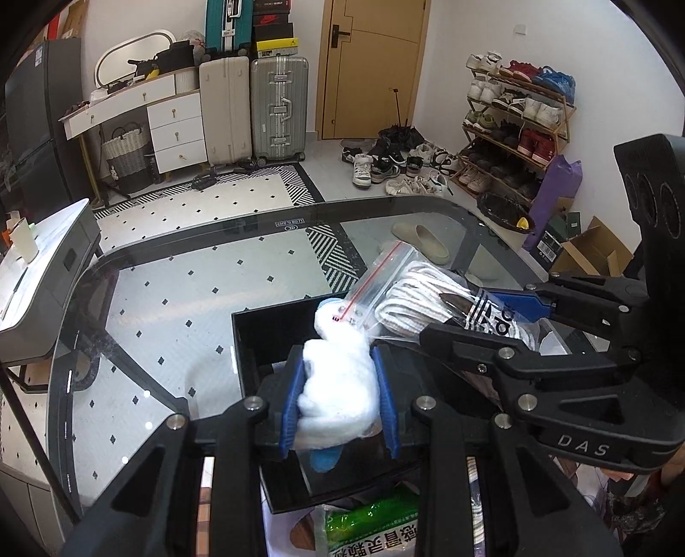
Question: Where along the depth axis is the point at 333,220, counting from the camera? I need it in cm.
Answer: Around 40.6 cm

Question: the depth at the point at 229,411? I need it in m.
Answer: Around 0.072 m

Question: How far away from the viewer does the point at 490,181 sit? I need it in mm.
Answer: Around 1454 mm

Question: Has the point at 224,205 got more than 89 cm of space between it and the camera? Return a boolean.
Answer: True

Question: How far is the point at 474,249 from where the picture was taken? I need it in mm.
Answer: Around 432 mm

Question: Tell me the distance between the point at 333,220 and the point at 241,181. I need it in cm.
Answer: Around 121.0 cm

